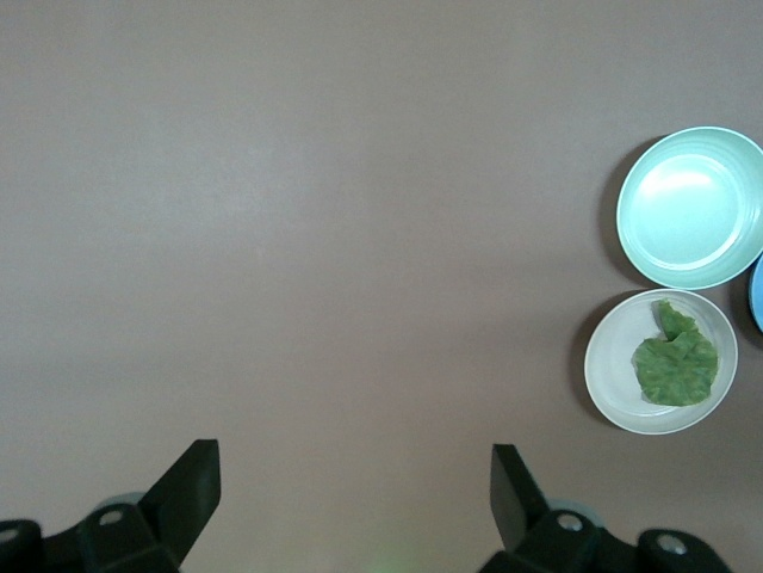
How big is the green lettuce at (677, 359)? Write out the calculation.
True span: about 11.9 cm
Edge pixels: (658, 404), (695, 322)
Span in pixels = sqrt((695 - 658)^2 + (404 - 322)^2) = 90 px
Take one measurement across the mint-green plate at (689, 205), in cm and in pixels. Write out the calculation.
True span: about 19.7 cm
Edge pixels: (689, 129), (689, 289)
Span in pixels = 289 - 129 = 160 px
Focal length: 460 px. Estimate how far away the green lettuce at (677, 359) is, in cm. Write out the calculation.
Distance from the camera = focal length * true span / span in pixels = 460 * 11.9 / 90 = 60.8 cm
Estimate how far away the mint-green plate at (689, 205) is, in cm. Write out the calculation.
Distance from the camera = focal length * true span / span in pixels = 460 * 19.7 / 160 = 56.6 cm
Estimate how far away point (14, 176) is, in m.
0.591
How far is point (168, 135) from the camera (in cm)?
58.1
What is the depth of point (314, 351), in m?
0.625
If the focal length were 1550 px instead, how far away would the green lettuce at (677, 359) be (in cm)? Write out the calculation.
Distance from the camera = focal length * true span / span in pixels = 1550 * 11.9 / 90 = 204.9 cm
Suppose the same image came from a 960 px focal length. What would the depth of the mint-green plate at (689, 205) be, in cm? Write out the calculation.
Distance from the camera = focal length * true span / span in pixels = 960 * 19.7 / 160 = 118.2 cm
